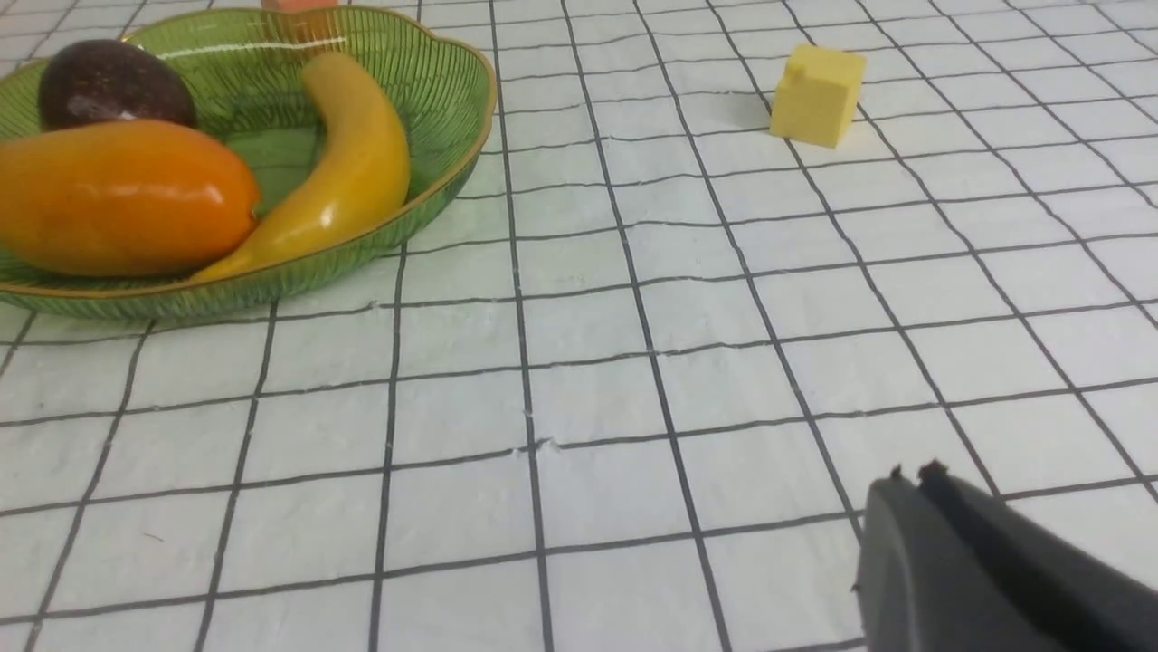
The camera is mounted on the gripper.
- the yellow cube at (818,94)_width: 4.1 cm
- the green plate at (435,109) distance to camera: 43.3 cm
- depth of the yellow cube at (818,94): 40.0 cm
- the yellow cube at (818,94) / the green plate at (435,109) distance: 19.5 cm
